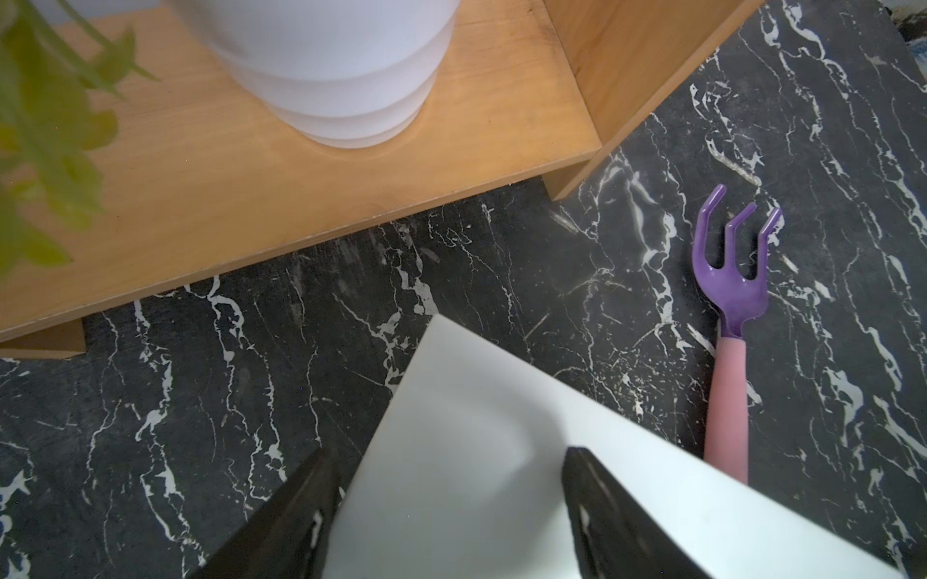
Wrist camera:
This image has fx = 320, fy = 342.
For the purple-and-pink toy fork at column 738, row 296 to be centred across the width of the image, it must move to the left.
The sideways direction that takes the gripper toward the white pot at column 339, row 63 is left.
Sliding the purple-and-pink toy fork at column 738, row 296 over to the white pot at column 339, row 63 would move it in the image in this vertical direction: up.
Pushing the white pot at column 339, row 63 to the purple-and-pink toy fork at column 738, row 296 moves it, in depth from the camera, farther
